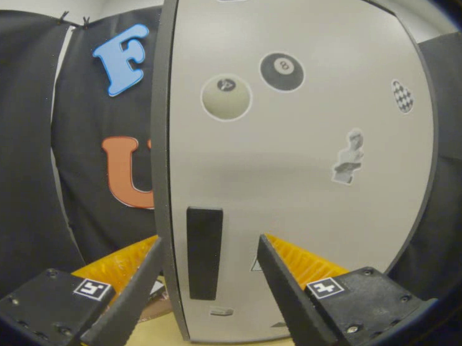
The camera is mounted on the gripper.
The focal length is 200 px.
**Check whether the width of the cream billiard ball located at [226, 97] is under 4.4 inches.**
yes

**Depth estimate for the dark upright handle, please. Use inches. Number only.**
8.7

**how far the cream billiard ball located at [226, 97] from the shoe cabinet door located at [293, 181]
Use inches. Number only.**
4.7

**What depth would a depth sensor at the camera report for the shoe cabinet door, in inches? Number only.**
7.7

**Camera-to-black eight ball located at [281, 71] range, in inches? Number only.**
6.9

